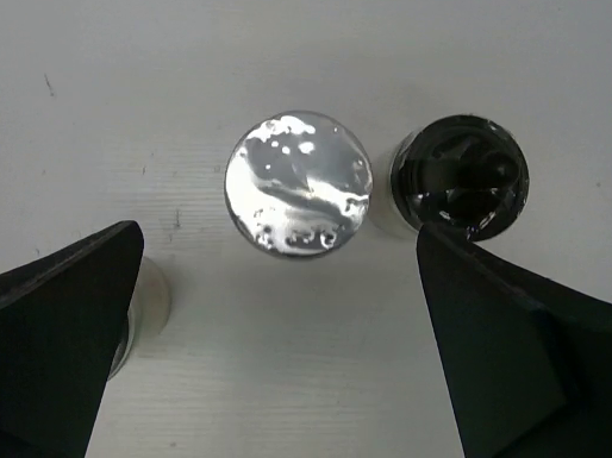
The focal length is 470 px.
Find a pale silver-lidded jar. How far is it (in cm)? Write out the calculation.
Position in the image: (299, 171)
Edge pixels: (224, 184), (372, 184)
Apparent size = 372 − 224 = 148 px
Actual size ≈ 5.7 cm
Depth = focal length × actual size ÷ apparent size = 470 × 5.7 ÷ 148 = 18.1 cm
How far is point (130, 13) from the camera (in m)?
0.336
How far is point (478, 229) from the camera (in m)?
0.221
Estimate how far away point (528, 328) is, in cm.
8.2
